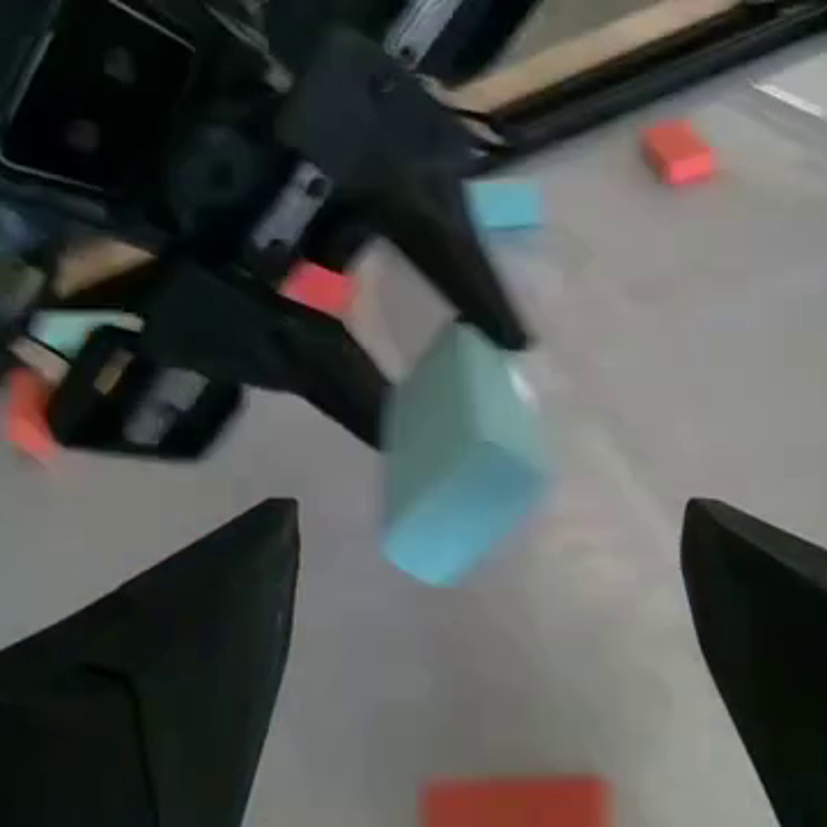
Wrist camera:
To push the teal block located at (465,446) closer to the red block located at (678,157), which way in the camera image should the gripper shove it, right or left?
Answer:
Right
Suppose the red block located at (678,157) slid a tiny bit left within the picture. Would its on-screen distance from the teal block located at (465,446) grow?
Answer:
No
Judging sizes from this photo as if everything were the same distance away, would you underestimate or overestimate the size of the red block located at (678,157) relative to the teal block located at (465,446)?
Answer:
Underestimate
